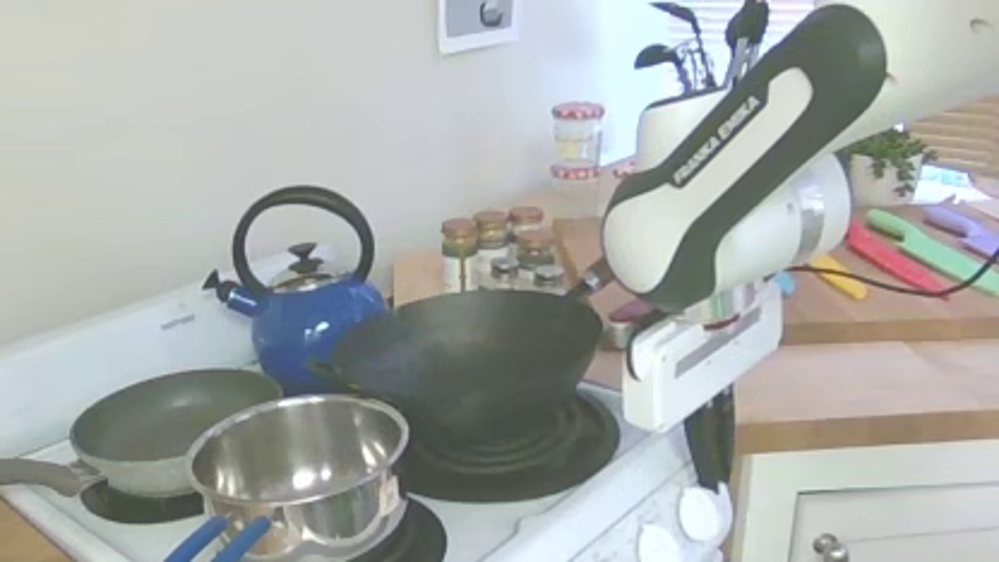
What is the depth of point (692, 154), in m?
0.58
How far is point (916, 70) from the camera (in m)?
0.47
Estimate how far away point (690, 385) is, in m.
0.77
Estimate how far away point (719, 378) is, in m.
0.80
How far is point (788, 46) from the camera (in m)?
0.51
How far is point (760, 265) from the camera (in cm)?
63.9
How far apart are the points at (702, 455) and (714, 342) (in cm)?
11.2
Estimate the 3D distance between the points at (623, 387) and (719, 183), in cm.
23.7
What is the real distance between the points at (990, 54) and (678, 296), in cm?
22.9
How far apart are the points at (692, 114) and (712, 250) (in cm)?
15.1
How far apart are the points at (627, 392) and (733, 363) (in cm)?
11.6
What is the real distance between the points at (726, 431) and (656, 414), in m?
0.12
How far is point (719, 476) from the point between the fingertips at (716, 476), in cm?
1.6
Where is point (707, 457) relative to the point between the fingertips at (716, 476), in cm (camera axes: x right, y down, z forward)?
-1.5, -2.0, -1.7
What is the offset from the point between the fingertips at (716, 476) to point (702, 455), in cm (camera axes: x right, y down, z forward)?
-1.8, -2.2, -1.4
